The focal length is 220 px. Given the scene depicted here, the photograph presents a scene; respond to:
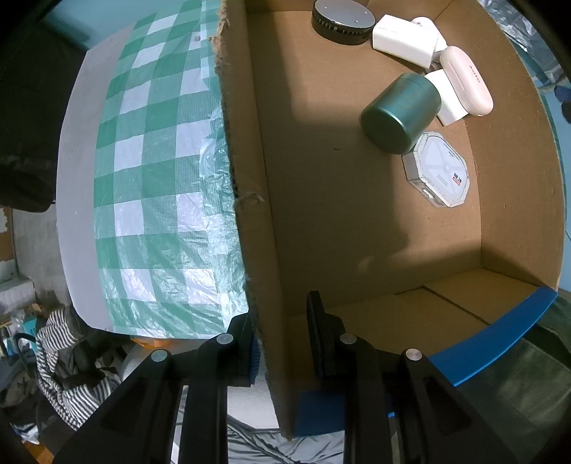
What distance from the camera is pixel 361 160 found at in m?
0.16

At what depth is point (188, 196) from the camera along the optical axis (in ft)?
0.62

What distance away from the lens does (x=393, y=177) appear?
16.3 centimetres

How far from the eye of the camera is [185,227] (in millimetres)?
191

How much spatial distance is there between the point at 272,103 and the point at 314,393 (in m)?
0.19

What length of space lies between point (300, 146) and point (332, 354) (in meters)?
0.14

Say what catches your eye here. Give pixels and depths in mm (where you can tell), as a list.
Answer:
- tabletop (72,186)
- green-and-white checked cloth (153,178): 183 mm
- dark round speaker (342,21)
- pale pink case (466,82)
- white block (405,39)
- green cylinder (399,112): 113 mm

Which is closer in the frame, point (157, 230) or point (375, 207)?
point (375, 207)

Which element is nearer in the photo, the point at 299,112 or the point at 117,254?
the point at 299,112

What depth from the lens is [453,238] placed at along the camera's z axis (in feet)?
0.57

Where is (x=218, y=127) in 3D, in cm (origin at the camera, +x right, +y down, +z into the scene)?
(-6.4, -10.5, 18.0)

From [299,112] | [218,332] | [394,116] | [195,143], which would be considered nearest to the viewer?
[394,116]

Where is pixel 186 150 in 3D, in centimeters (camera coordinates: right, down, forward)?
(-9.6, -8.6, 18.2)

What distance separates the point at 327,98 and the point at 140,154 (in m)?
0.19

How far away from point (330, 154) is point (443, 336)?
156 millimetres

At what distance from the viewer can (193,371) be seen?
0.06 metres

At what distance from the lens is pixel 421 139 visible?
136 mm

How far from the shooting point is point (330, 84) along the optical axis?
5.93 inches
